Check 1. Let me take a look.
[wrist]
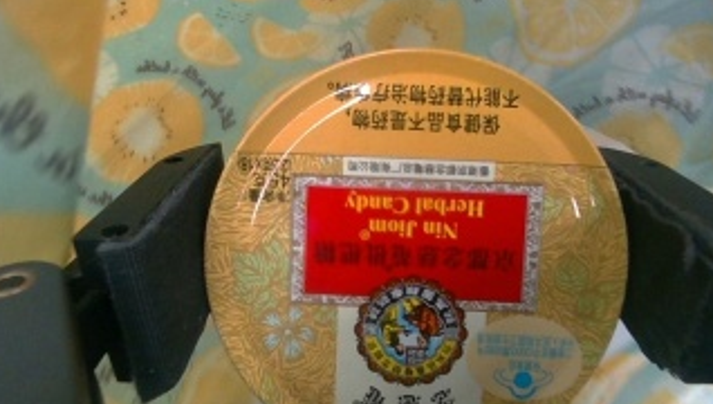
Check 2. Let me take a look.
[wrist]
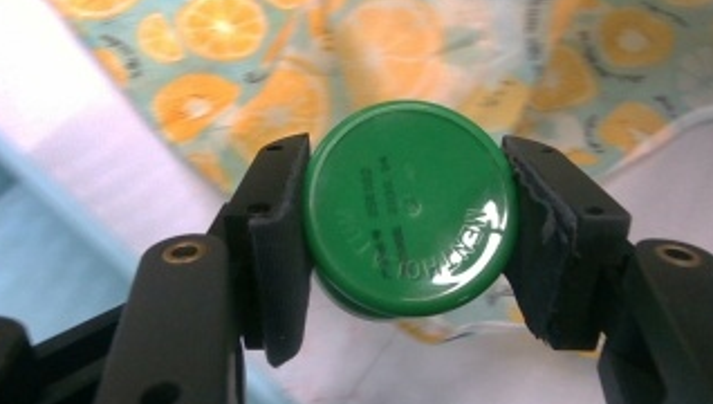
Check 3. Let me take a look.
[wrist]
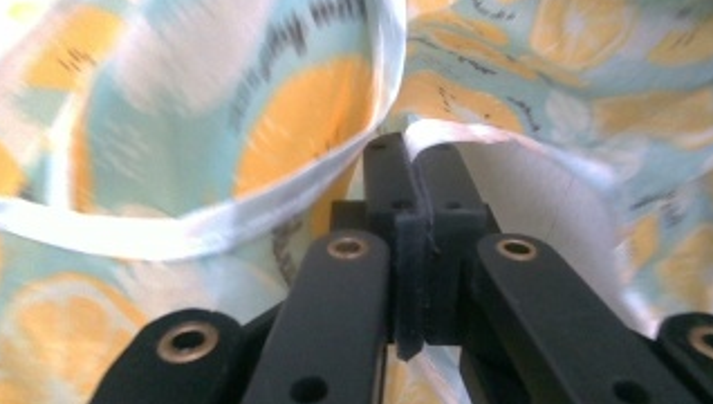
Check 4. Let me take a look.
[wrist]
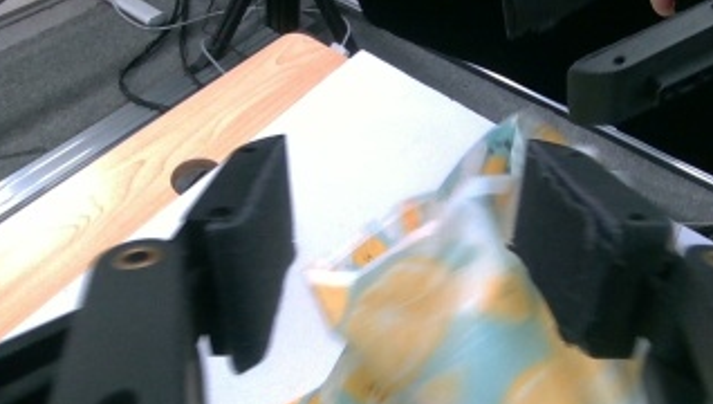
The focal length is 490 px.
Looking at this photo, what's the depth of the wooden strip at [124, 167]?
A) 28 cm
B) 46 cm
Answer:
B
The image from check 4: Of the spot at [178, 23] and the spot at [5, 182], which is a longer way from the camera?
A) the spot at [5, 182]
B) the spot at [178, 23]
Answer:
B
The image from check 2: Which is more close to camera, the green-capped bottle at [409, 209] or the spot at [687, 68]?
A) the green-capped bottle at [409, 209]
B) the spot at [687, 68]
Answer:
A
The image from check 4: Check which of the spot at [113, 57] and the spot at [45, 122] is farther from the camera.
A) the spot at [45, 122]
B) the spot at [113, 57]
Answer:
B
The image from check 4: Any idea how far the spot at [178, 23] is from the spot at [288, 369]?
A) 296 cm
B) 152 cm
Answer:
B
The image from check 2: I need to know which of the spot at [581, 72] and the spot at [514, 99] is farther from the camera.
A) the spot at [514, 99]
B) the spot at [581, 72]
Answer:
B
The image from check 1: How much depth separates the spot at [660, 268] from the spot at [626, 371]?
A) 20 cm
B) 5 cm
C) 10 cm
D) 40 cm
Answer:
C
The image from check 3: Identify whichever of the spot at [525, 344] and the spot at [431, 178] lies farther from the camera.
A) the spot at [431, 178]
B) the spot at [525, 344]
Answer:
A
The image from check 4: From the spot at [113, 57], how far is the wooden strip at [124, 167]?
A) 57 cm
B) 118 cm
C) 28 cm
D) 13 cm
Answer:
B
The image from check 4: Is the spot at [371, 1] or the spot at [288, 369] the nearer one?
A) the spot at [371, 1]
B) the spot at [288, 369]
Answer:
B
